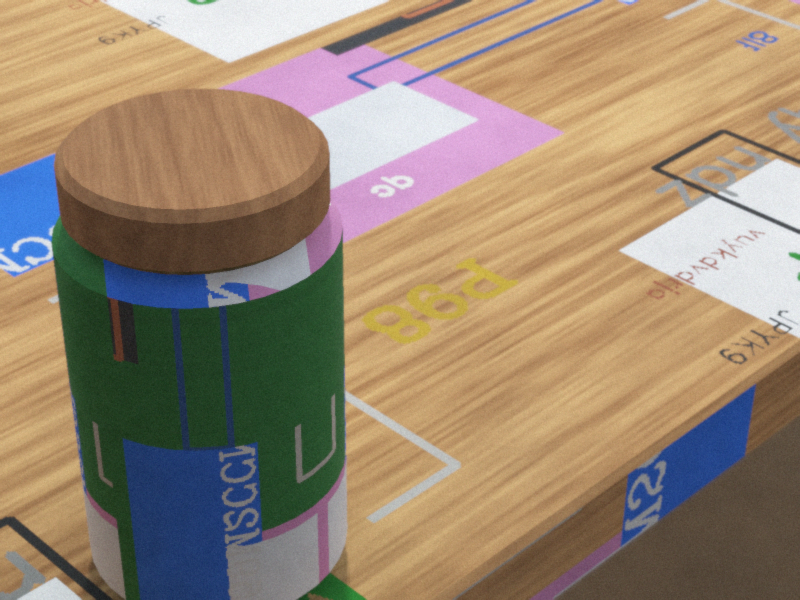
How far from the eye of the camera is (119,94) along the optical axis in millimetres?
606

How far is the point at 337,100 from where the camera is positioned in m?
0.60

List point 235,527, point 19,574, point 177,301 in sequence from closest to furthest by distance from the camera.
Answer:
1. point 177,301
2. point 235,527
3. point 19,574

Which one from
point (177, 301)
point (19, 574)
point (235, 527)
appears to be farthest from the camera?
point (19, 574)

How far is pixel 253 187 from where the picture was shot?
0.33 meters

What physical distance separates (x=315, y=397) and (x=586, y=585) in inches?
40.10

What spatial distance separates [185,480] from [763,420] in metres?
0.20

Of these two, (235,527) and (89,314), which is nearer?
(89,314)

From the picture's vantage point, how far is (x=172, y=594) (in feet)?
1.21

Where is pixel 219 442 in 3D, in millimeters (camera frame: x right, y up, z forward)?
(-38, -30, 344)

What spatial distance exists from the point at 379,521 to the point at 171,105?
0.12 m

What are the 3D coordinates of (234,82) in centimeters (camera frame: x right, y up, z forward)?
(-6.2, 8.1, 61.5)

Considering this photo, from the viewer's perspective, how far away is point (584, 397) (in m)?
0.45

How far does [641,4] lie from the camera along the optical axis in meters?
0.68

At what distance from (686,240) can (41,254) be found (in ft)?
0.67

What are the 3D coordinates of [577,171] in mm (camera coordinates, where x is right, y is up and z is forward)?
(60, 44, 559)

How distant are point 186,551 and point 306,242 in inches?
2.98

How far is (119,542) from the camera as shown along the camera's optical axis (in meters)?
0.37

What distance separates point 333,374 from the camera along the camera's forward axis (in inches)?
14.09

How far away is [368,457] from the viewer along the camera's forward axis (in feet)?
1.41

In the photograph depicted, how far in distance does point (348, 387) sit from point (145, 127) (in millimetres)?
132

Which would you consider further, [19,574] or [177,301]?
[19,574]
